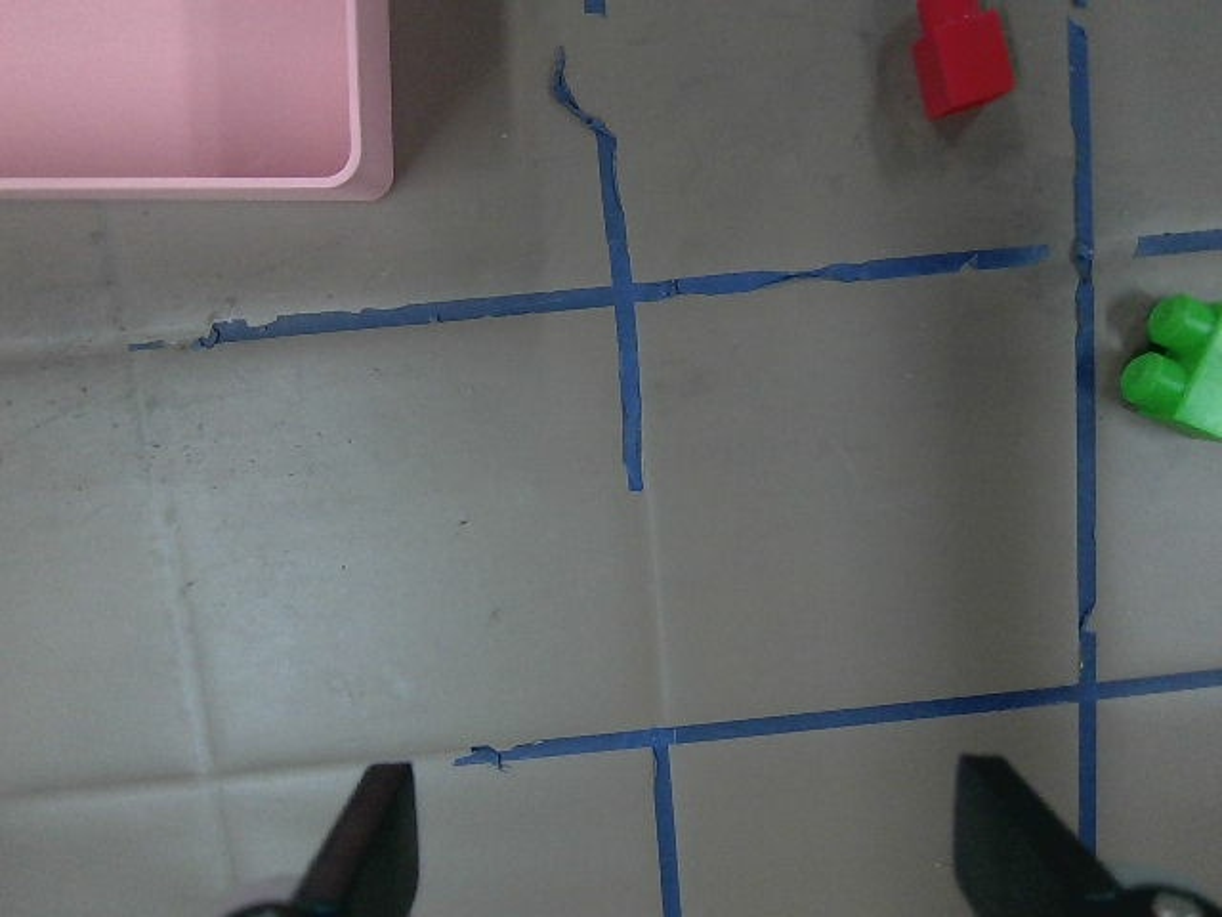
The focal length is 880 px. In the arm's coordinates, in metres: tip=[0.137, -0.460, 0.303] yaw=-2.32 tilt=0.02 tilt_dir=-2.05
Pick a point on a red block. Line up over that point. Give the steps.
Red block: at (961, 56)
Going straight down, the gripper lands at: (627, 518)
Offset right in the picture ~ 0.157 m
Offset up in the picture ~ 0.221 m
Picture right, in the arm's axes = (cos(yaw), sin(yaw)) = (cos(-2.32), sin(-2.32)) = (-0.681, -0.732)
Picture up, in the arm's axes = (-sin(yaw), cos(yaw)) = (0.732, -0.681)
Move = offset right * picture right + offset up * picture up = 0.157 * (-0.681, -0.732) + 0.221 * (0.732, -0.681) = (0.055, -0.265) m
Goal = tip + move = (0.137, -0.460) + (0.055, -0.265) = (0.192, -0.725) m
Distance to move = sqrt(0.055**2 + (-0.265)**2) = 0.271 m
Lined up before the move (within 0.02 m)? 0.271 >= 0.02, so no
